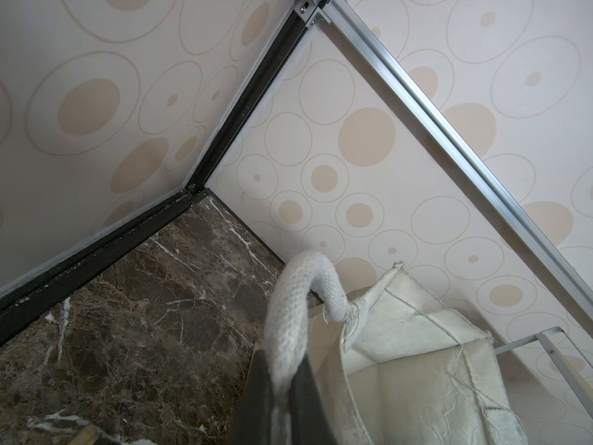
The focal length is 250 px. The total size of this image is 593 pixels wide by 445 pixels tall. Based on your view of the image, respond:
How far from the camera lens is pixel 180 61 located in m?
0.27

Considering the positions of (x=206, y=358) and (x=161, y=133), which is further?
(x=206, y=358)

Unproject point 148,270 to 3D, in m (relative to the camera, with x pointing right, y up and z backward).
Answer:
(-0.233, -0.070, -0.372)

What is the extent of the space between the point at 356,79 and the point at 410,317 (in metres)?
0.38

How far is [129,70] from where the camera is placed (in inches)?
8.39

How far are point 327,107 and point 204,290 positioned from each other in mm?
395

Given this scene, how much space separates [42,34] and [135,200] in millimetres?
321

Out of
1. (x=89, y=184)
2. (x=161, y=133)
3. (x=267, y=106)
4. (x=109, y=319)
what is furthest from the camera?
(x=267, y=106)

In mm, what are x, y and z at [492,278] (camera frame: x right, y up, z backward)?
(420, -113, -570)

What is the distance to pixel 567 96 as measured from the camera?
41.4 centimetres

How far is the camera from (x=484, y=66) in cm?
41.9

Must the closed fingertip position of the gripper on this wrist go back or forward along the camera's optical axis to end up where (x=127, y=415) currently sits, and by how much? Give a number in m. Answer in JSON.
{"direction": "forward", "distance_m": 0.171}

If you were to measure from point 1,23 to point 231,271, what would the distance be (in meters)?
0.42

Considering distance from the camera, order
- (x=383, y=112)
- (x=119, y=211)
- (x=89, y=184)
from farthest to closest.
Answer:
1. (x=383, y=112)
2. (x=119, y=211)
3. (x=89, y=184)

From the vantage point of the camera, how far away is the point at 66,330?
0.27 metres

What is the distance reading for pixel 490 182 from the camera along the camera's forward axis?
17.92 inches

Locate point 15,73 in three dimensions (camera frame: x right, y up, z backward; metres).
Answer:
(-0.172, 0.085, -0.139)

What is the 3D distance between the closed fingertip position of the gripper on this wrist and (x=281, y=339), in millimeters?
22

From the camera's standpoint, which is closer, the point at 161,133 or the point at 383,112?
the point at 161,133

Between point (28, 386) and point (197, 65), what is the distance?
1.209ft

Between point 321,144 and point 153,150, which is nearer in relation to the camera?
point 153,150

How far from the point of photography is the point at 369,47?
16.39 inches

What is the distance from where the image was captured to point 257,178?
58.4 cm

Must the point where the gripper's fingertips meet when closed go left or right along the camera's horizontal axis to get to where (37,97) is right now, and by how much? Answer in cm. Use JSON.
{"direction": "left", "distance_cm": 17.3}

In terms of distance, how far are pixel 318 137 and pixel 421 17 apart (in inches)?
9.15

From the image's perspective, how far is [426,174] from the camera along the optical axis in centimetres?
50.7

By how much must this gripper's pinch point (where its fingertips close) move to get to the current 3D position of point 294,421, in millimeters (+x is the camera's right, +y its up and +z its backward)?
(7, 2, 27)
